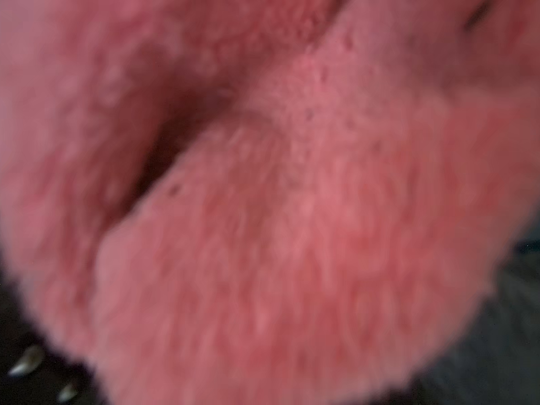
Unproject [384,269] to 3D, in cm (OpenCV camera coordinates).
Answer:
(3.4, 1.8, 6.6)

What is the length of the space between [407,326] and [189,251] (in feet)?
0.221

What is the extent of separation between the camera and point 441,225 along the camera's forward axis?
0.066 m

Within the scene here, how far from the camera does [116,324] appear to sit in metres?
0.064

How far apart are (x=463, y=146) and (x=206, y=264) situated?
0.080m

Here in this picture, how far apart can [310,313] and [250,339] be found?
0.060 feet

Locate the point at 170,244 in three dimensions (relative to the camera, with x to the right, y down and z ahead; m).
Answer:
(-0.028, 0.011, 0.063)

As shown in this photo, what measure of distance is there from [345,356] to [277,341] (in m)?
0.020

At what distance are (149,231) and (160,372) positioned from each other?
3.7 cm

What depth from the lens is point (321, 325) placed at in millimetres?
66

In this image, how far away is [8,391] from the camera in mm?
66

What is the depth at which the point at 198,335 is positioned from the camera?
0.063 metres

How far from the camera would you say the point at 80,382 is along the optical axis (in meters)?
0.079

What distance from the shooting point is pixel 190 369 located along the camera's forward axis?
0.063 metres

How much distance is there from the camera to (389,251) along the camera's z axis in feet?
0.218

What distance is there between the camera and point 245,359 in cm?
6.3

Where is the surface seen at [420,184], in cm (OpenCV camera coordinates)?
(4.4, -0.5, 6.6)
